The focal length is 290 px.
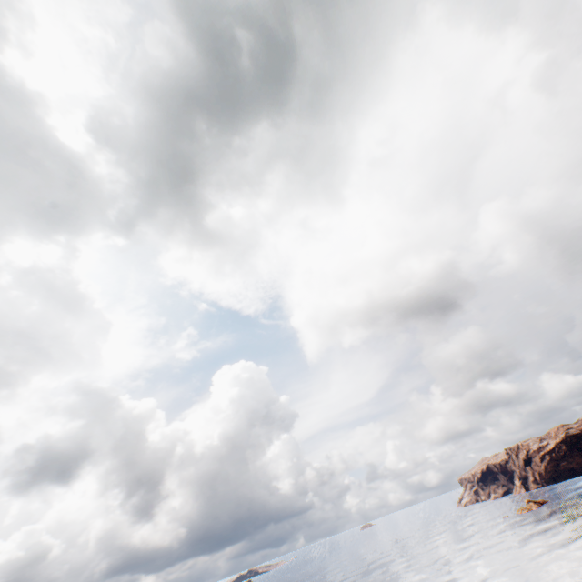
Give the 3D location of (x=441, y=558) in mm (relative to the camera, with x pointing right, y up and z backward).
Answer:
(33746, -60050, -65250)

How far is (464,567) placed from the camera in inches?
2095

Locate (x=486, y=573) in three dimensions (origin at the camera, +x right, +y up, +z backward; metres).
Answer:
(31.23, -45.00, -46.38)

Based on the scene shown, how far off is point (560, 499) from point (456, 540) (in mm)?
30386

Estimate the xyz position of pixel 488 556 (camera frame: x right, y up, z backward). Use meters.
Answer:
(36.96, -49.53, -54.38)

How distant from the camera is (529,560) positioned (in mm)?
44812

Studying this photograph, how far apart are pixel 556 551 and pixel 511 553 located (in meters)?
9.57

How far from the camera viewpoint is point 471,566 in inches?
2055

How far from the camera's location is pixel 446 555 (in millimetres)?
66938

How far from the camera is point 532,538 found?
179 ft

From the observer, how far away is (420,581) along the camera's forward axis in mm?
55125

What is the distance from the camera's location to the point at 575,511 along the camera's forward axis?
6184 centimetres

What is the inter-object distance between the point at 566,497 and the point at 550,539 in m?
41.0

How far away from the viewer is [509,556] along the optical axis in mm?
49625

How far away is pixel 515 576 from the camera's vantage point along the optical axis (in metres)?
40.9

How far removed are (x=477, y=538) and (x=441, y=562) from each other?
15668 millimetres
